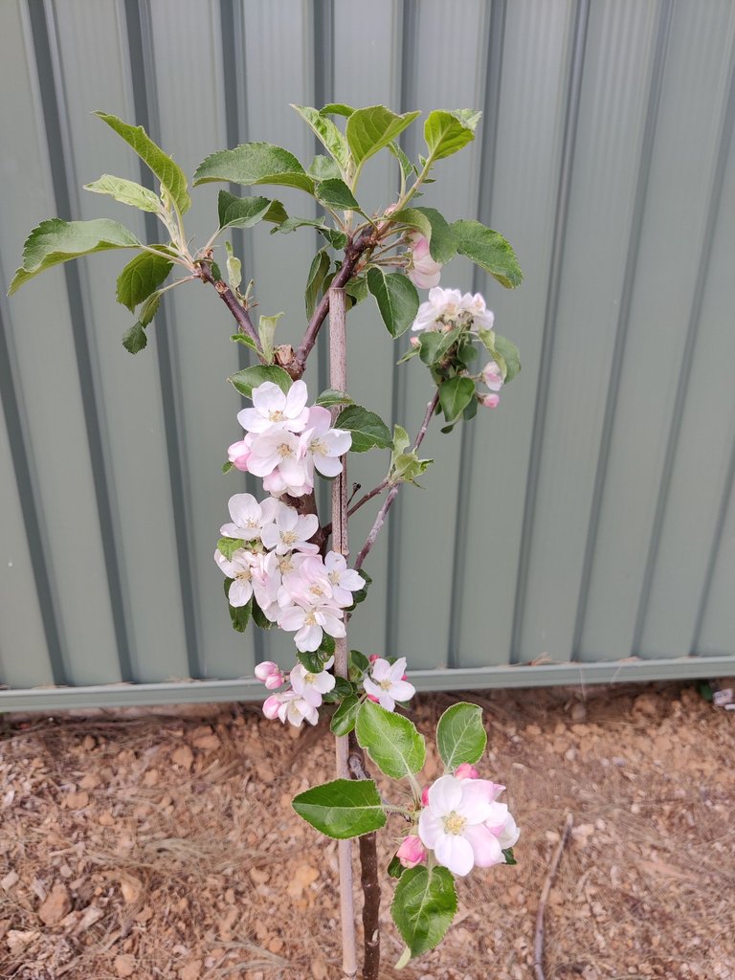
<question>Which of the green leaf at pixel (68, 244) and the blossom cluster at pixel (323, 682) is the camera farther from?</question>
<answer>The blossom cluster, by depth.</answer>
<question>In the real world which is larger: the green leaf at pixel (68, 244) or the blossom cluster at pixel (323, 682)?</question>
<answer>That would be the blossom cluster.</answer>
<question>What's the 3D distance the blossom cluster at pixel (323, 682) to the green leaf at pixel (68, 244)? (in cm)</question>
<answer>Approximately 34.0 centimetres.</answer>
